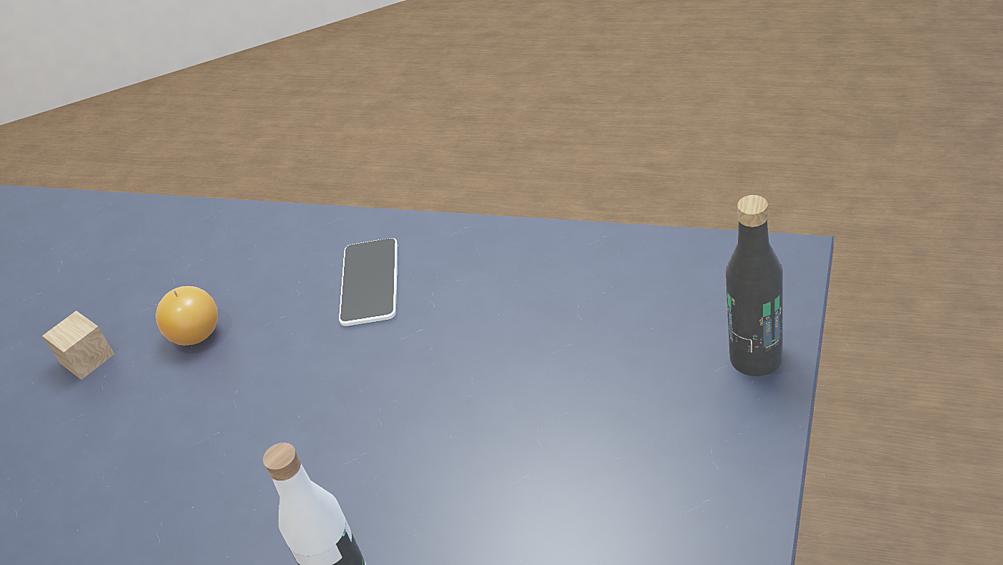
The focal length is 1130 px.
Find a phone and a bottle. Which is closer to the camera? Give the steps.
Phone: at (369, 282), depth ≈ 150.5 cm
Bottle: at (754, 294), depth ≈ 119.8 cm
Compare the depths: 119.8 < 150.5
Closer to the camera: bottle
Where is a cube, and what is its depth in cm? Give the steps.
Pixel: (78, 345)
Endpoints: (61, 321), (96, 368)
Size in the image = √((96 - 61)² + (368 - 321)²) = 59 px
Real size ≈ 7.5 cm
Depth = focal length · real size / size in the image = 1130 · 7.5 / 59 = 143.6 cm
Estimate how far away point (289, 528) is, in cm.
105.8
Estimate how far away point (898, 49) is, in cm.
285.9
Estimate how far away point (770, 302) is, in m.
1.210
